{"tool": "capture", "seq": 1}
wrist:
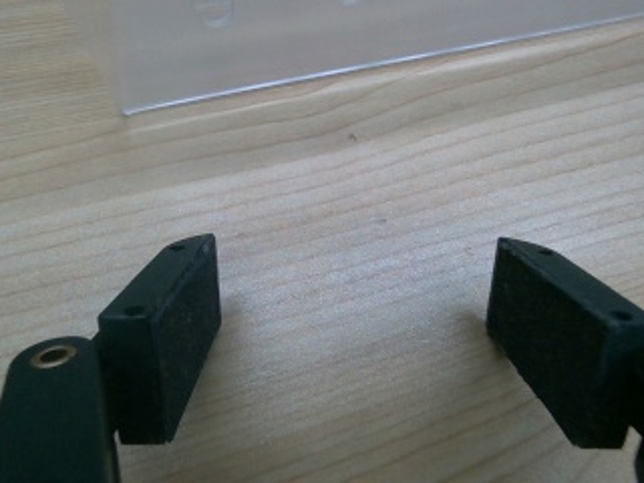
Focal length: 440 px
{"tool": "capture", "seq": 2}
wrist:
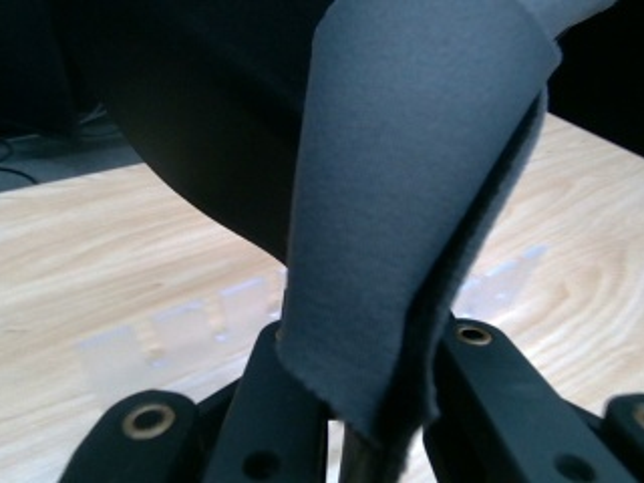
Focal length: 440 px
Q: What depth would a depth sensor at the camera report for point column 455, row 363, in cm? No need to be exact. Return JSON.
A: {"estimate_cm": 7}
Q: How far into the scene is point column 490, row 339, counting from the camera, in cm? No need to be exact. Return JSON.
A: {"estimate_cm": 8}
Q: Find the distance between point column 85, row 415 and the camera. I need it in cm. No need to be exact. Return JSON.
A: {"estimate_cm": 29}
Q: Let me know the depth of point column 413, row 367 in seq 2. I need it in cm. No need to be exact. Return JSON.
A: {"estimate_cm": 7}
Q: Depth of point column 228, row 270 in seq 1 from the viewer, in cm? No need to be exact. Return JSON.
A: {"estimate_cm": 15}
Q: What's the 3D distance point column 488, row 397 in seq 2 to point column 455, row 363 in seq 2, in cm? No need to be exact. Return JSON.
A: {"estimate_cm": 1}
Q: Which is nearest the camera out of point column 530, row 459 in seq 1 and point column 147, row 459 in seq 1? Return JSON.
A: {"estimate": "point column 147, row 459 in seq 1"}
